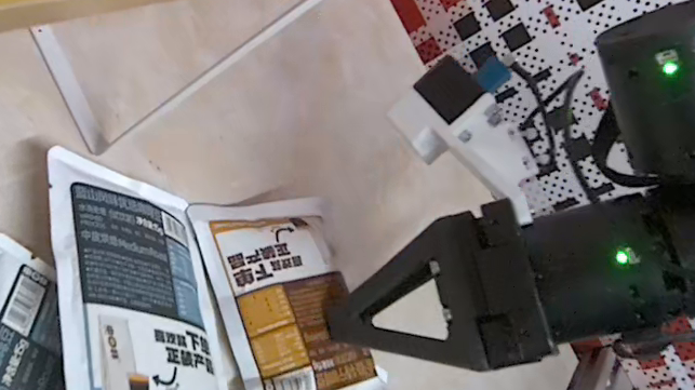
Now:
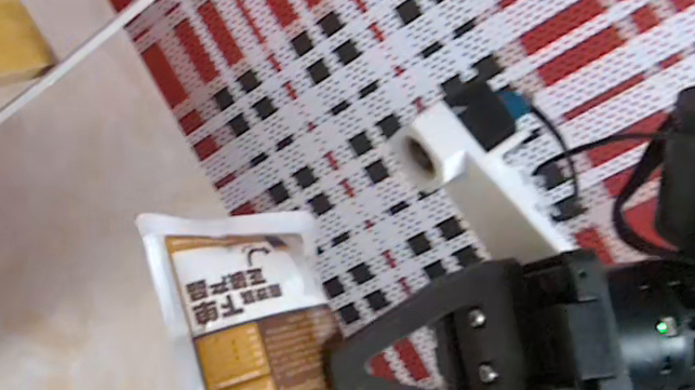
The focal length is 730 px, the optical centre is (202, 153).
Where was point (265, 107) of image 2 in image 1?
[518, 36]
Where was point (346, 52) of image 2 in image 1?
out of view
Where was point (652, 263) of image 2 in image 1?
moved
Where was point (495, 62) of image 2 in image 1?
out of view
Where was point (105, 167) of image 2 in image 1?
[346, 94]
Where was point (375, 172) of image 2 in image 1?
hidden
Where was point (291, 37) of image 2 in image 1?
out of view
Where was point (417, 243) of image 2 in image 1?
out of view
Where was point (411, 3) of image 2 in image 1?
out of view
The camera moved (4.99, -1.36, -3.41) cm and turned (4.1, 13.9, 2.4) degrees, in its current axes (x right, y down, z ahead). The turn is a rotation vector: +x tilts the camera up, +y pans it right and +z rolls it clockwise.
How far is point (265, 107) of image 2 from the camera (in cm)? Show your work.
Same point in image 1: (518, 36)
Lens distortion: small, but non-square pixels can throw off triangulation
Depth by eye ≈ 74.8 cm
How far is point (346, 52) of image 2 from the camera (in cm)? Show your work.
Same point in image 1: out of view, so can't triangulate
Depth by eye ≈ 70.5 cm
